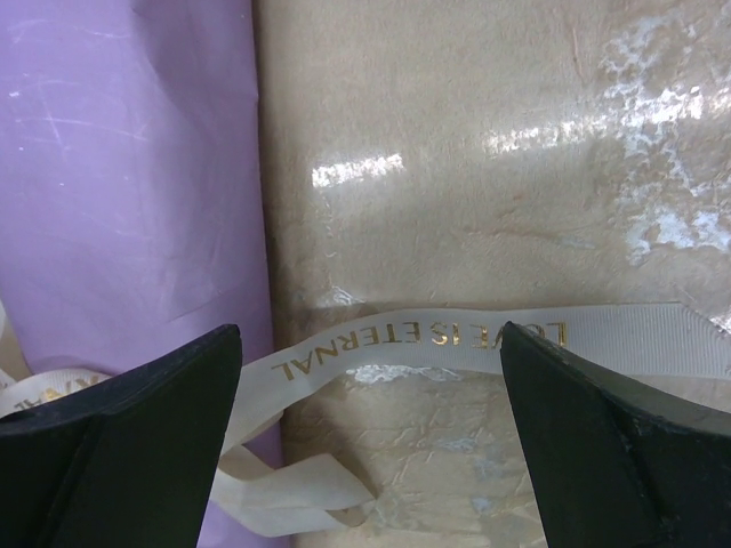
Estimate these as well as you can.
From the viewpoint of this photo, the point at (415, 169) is 16.8 cm away.
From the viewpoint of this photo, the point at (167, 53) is 14.8 cm away.
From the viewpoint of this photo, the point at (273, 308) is 20.2 cm away.
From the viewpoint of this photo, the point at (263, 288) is 18.1 cm away.
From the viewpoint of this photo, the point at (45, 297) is 16.7 cm away.
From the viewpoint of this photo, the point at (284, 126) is 18.3 cm away.
